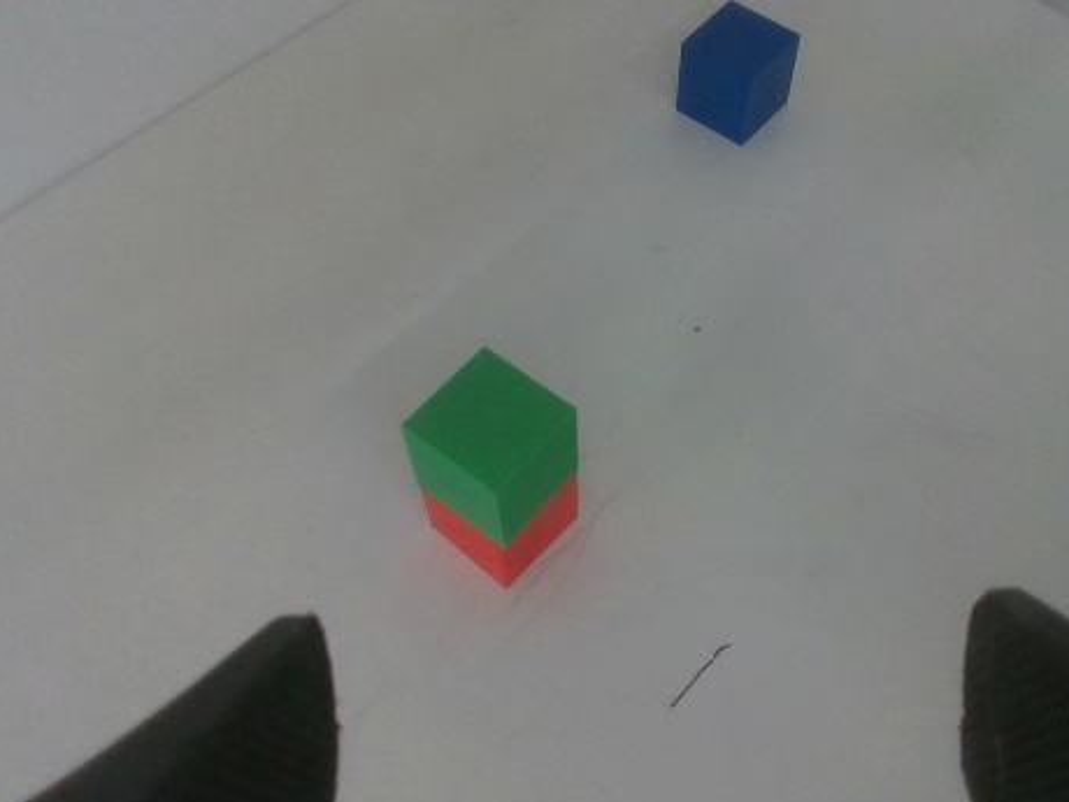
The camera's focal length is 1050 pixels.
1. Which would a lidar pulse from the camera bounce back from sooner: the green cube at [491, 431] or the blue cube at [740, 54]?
the green cube
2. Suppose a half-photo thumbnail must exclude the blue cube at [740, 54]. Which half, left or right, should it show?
left
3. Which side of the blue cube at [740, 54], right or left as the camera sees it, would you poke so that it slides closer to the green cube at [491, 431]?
right
